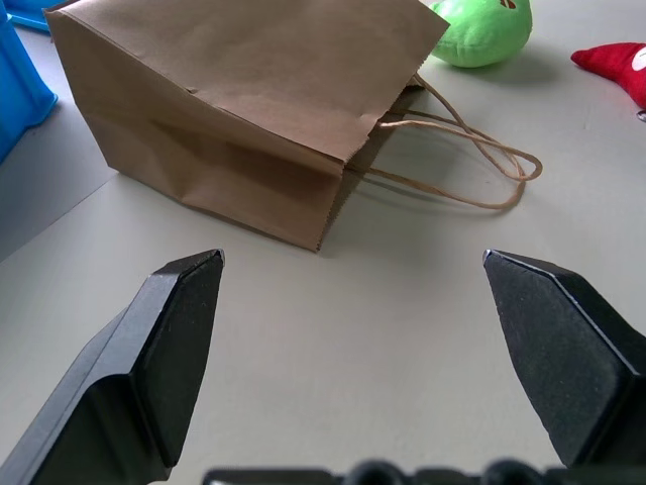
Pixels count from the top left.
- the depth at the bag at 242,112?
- 17.9 cm
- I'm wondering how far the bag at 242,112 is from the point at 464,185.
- 14.7 cm
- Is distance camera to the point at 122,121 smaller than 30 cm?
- Yes
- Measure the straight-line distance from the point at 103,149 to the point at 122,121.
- 3.8 cm
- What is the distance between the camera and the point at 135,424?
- 6.4 cm
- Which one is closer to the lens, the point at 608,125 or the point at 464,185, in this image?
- The point at 464,185
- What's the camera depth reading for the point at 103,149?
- 23.8 cm
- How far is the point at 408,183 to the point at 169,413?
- 21.1 cm
